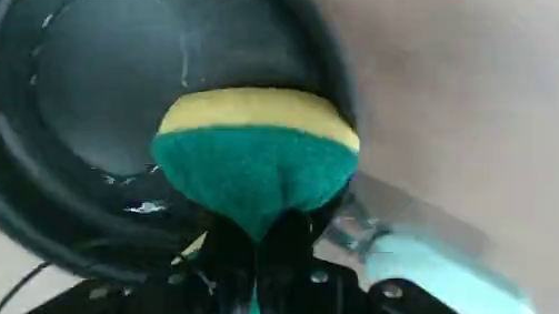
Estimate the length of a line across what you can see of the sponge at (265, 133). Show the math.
Actual span ≈ 5.1 cm
Endpoints: (216, 211), (294, 90)
Span in the image = sqrt((294 - 216)^2 + (211 - 90)^2) = 144 px
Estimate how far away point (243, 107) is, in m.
0.15
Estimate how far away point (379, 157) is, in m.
0.18
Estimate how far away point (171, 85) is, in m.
0.17
